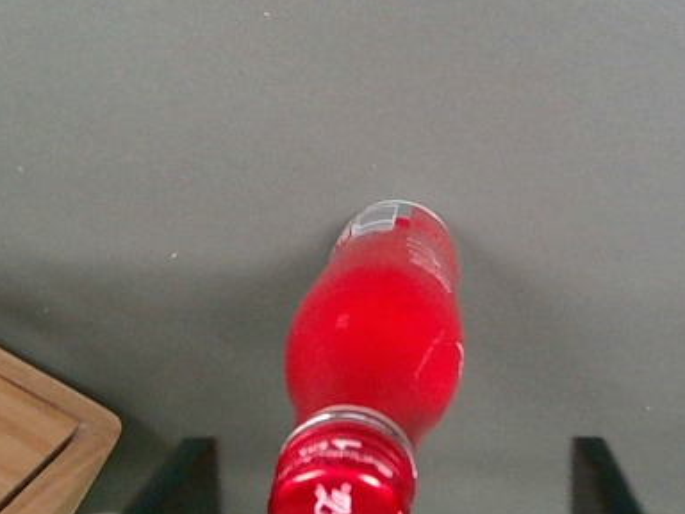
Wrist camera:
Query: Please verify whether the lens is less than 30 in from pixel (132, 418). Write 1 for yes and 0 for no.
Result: 1
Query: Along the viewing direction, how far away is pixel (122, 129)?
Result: 12.0 in
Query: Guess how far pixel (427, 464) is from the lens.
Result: 13.2 in
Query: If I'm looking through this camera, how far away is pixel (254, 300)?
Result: 12.6 in
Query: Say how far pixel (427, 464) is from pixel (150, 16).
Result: 9.3 in
